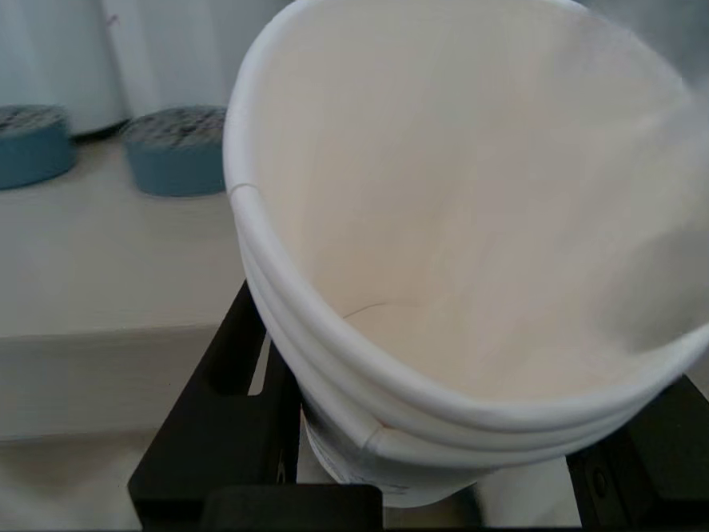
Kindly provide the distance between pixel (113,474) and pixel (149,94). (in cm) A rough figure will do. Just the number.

42

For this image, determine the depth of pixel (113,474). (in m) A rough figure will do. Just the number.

0.58

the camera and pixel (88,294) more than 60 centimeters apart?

No

